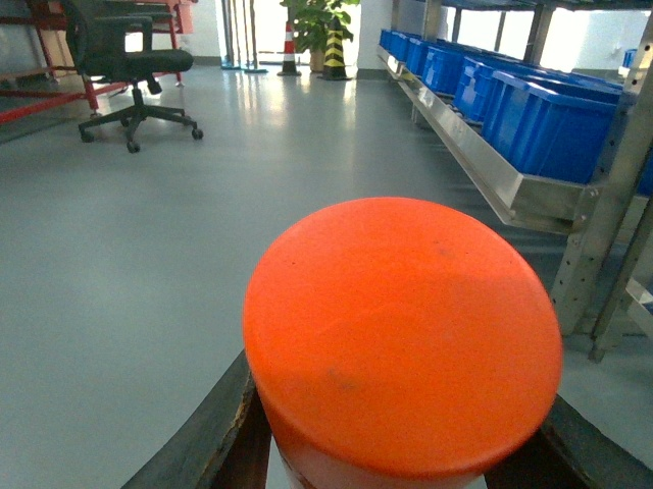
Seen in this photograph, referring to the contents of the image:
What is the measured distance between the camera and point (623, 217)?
0.773 m

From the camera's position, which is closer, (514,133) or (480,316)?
(480,316)

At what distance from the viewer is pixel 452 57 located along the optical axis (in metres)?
1.573

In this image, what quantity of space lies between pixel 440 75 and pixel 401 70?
82.7cm

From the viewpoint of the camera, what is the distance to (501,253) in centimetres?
6.6

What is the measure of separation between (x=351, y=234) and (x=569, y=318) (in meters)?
0.996

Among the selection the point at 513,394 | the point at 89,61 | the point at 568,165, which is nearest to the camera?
the point at 513,394

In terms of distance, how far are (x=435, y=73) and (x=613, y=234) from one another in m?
1.119

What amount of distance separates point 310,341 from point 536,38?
279.5cm

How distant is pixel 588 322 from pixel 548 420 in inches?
40.80

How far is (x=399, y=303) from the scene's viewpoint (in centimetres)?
6.2

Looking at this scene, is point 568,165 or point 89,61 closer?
point 568,165

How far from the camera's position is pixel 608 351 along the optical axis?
3.054 ft

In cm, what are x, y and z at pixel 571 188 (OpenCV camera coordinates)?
(46.8, -12.8, 80.2)

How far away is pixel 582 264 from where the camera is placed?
2.724ft

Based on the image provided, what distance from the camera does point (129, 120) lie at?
2528 millimetres

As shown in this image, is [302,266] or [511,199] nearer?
[302,266]

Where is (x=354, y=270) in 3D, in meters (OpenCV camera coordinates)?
(0.003, 0.003, 0.065)

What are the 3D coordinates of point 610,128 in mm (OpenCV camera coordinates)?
(496, -225, 731)

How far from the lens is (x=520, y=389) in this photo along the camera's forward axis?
0.060 meters

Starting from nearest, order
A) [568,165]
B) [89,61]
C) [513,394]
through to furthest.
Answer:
[513,394] < [568,165] < [89,61]

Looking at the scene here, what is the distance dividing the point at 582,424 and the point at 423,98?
178.5cm

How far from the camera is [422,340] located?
6.1 centimetres
